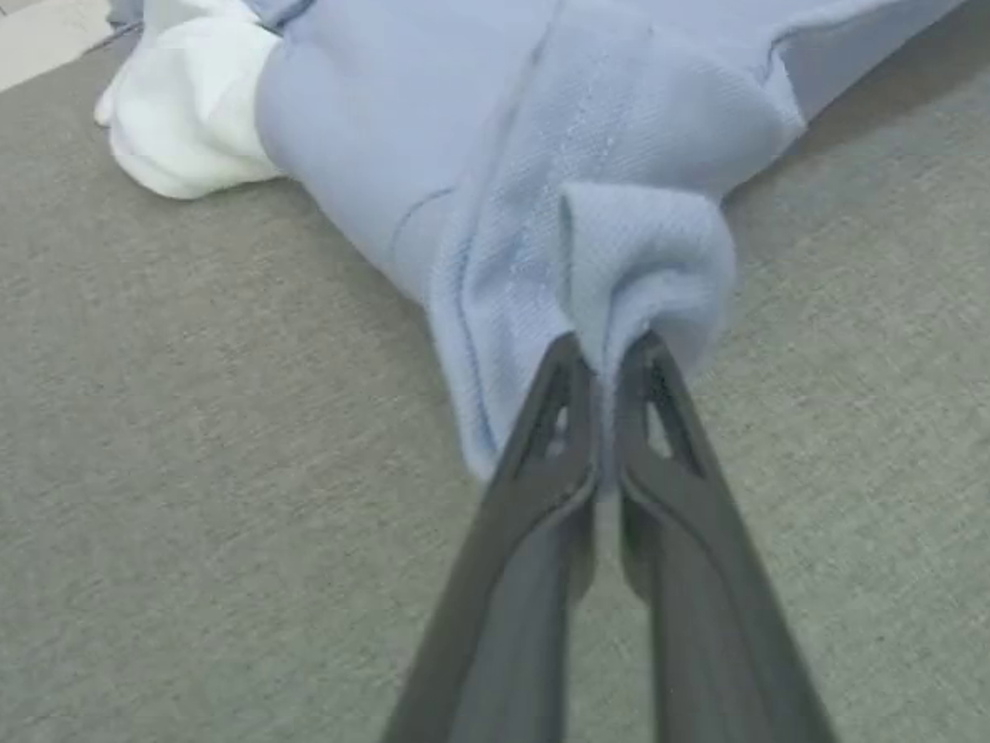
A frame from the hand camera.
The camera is 18 cm above the work surface.
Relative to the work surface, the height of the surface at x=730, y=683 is 11 cm.
